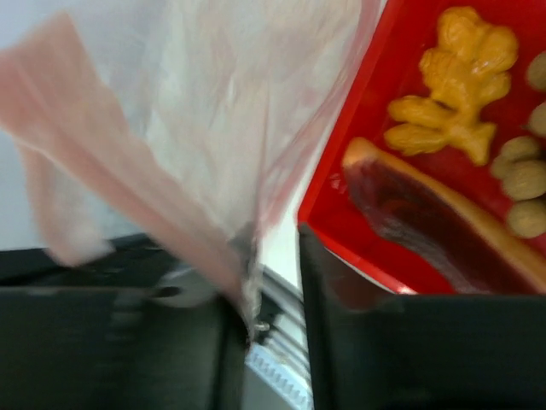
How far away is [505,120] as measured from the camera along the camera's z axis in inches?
11.25

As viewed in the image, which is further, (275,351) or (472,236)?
(275,351)

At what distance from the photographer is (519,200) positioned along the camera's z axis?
0.779 ft

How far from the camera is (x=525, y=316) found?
0.04 m

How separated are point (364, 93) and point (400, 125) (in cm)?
6.0

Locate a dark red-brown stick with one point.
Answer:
[435, 213]

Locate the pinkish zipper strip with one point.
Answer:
(128,162)

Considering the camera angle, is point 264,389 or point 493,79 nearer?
point 493,79

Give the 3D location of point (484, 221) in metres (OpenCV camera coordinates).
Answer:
(0.185, 0.030, 0.281)

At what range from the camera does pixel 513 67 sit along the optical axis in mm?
280

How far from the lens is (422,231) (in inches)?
10.22

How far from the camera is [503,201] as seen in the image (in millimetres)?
289

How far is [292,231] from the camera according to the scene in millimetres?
418

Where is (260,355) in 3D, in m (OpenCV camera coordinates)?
(-0.010, 0.239, 0.469)

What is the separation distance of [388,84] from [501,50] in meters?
0.09

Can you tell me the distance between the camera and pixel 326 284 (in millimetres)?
82

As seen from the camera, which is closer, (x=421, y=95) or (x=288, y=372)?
(x=421, y=95)

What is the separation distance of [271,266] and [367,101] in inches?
9.73

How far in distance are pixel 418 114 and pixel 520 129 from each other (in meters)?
0.08
